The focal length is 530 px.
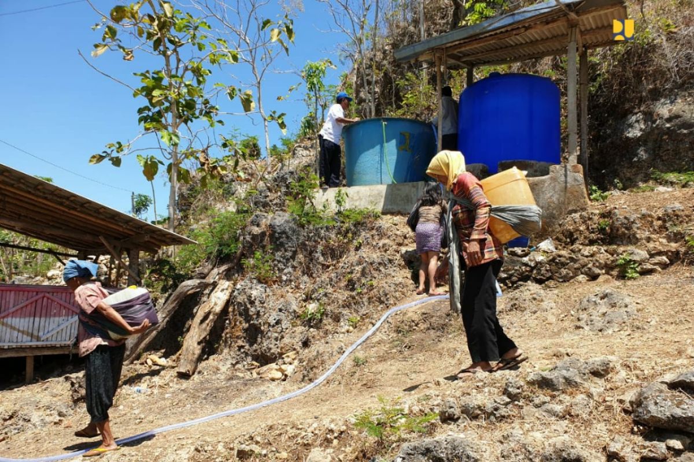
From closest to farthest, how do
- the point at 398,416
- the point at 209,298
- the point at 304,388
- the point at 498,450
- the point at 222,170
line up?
1. the point at 498,450
2. the point at 398,416
3. the point at 304,388
4. the point at 209,298
5. the point at 222,170

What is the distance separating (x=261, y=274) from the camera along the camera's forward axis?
809 centimetres

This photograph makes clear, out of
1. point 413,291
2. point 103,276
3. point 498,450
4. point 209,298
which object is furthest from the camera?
point 103,276

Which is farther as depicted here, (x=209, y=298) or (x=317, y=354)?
(x=209, y=298)

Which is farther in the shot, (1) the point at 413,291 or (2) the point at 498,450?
(1) the point at 413,291

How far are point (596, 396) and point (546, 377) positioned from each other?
310 mm

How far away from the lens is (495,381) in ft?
11.9

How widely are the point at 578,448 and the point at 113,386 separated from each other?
11.6 ft

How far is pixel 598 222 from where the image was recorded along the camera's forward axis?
597 cm

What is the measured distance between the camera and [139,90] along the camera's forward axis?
359 inches

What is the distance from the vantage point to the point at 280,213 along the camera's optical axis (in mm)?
8539

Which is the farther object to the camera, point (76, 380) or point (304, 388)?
point (76, 380)

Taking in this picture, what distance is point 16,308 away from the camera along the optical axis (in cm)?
759

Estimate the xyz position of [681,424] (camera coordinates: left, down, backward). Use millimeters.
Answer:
(-1719, 997, -2725)

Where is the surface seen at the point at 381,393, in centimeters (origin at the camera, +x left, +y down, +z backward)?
(-29, 137, -445)

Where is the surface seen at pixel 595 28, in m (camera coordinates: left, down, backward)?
(-3.20, -2.61, -6.83)

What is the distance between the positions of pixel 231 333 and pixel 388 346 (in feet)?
9.98

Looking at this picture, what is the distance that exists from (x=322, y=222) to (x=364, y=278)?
1.34m

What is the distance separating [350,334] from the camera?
6.54m

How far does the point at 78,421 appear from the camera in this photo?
6.62 metres

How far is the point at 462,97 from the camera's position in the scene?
7.41 m

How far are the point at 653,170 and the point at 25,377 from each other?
31.9ft

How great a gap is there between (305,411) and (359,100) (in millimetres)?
10038
